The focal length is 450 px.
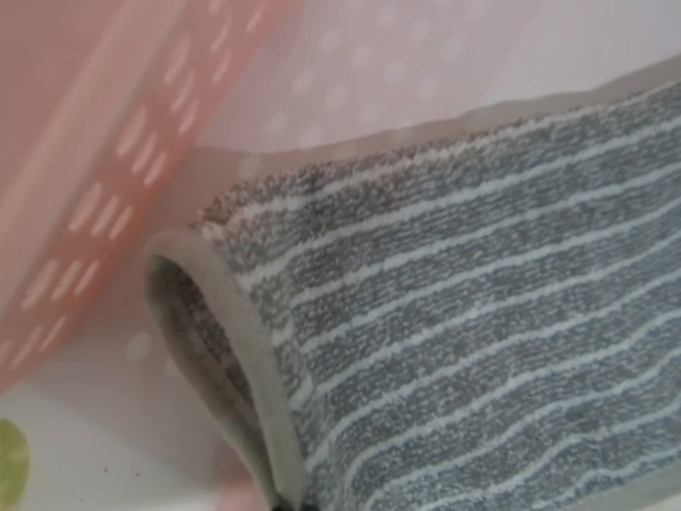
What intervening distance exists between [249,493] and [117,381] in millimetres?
50

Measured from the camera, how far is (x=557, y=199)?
0.15 metres

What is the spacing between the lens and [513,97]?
0.15m

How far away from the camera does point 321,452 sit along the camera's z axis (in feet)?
0.34

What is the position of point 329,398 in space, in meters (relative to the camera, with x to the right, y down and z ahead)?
(-0.004, 0.036, 0.119)

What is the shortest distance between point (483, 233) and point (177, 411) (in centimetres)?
10.5

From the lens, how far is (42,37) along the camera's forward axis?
4.66 inches

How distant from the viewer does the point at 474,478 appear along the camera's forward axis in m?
0.14

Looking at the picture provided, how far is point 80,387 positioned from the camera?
119 millimetres

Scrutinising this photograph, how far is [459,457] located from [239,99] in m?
0.12

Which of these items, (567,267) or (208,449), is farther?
(567,267)

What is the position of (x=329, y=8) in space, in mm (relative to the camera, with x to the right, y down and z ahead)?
(-4, -69, 139)

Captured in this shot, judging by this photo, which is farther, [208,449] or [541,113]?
[541,113]

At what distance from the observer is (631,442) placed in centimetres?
15.5

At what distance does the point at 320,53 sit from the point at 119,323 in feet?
0.31

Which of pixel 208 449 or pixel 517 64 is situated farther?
pixel 517 64

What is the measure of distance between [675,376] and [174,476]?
0.540ft

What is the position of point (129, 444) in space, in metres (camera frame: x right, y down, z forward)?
(-0.061, 0.051, 0.122)

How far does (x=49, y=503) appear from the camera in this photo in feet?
0.38

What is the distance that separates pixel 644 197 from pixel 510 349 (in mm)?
66

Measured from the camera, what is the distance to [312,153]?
136 mm
